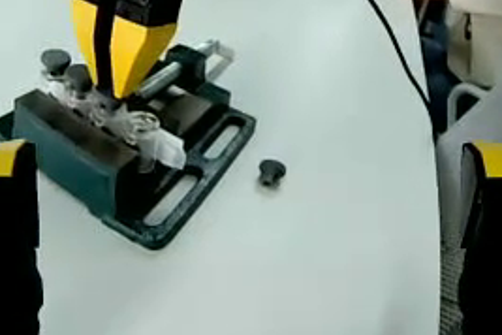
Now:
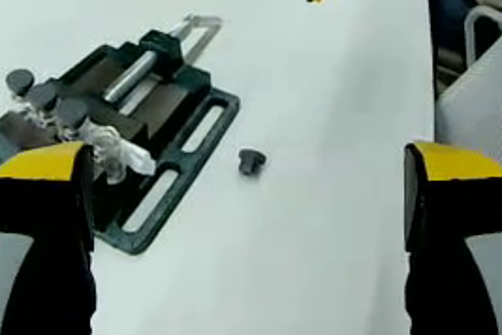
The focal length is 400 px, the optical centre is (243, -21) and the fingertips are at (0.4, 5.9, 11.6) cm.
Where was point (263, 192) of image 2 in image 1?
[282, 202]
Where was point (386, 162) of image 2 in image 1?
[396, 185]
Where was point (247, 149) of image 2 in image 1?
[270, 160]
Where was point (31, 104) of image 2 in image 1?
[64, 83]
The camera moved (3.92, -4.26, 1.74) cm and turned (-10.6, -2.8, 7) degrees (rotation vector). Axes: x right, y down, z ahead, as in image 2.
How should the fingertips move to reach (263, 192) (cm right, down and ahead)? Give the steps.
Match in image 1: (282, 202)
Lens distortion: noticeable, but triangulation still works here
Corrected for the turn = (282, 202) rotated by (10.6, 2.8, -7) degrees = (319, 108)
Disparity in y = 108 − 192 = -84 px
Pixels from centre = 108 − (-21) = 129 px
Depth = (focal length × move down − pixels from centre × move ahead) / disparity = (400 × (-4.26) − 129 × 1.74) / (-84) = (-1704 − 224.46) / (-84) = -1928.46 / (-84) = 23.0 cm
Right of the camera ≈ 1.3 cm
Down from the camera ≈ 13.7 cm
From the fingertips = (right, down, depth) − fingertips = (1.3, 13.7, 23.0) − (0.4, 5.9, 11.6) = (0.9, 7.8, 11.4) cm
Is that point where the fingertips would close? no
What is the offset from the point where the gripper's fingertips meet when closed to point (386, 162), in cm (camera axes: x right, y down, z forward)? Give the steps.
Match in image 1: (396, 185)
Lens distortion: too large to triangulate
Depth ≈ 25.9 cm
Right of the camera ≈ 10.6 cm
Down from the camera ≈ 13.5 cm
From the fingertips = (right, down, depth) − fingertips = (10.6, 13.5, 25.9) − (0.4, 5.9, 11.6) = (10.2, 7.6, 14.3) cm
Is that point where the fingertips would close? no
